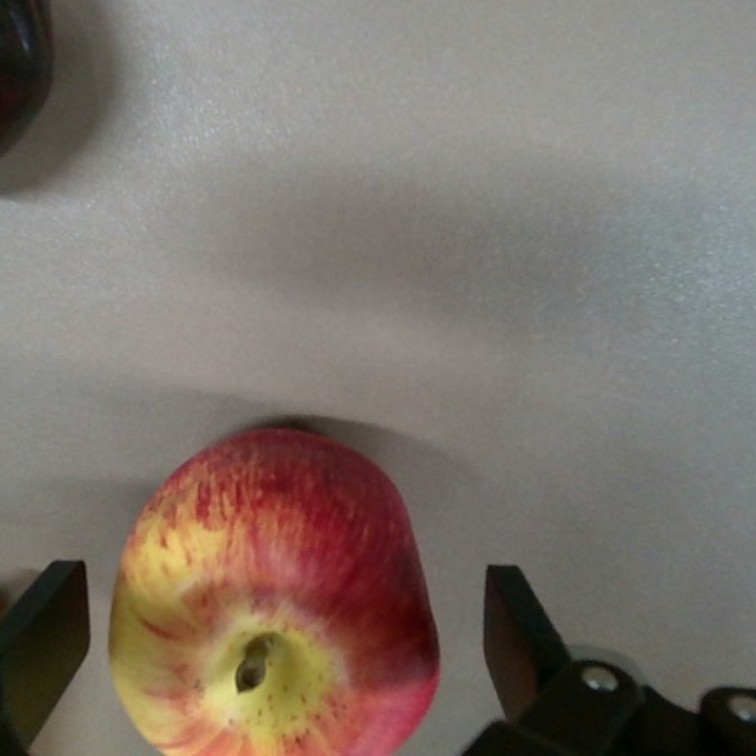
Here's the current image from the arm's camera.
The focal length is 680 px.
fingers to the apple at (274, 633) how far Approximately 3.8 cm.
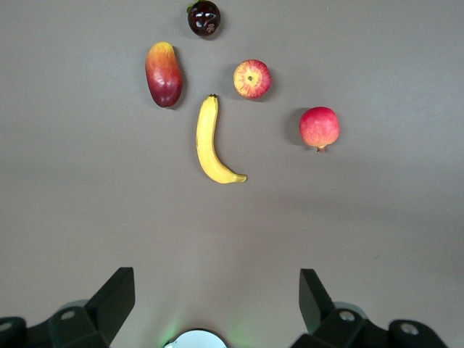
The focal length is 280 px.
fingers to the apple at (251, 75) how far Approximately 42.8 cm.
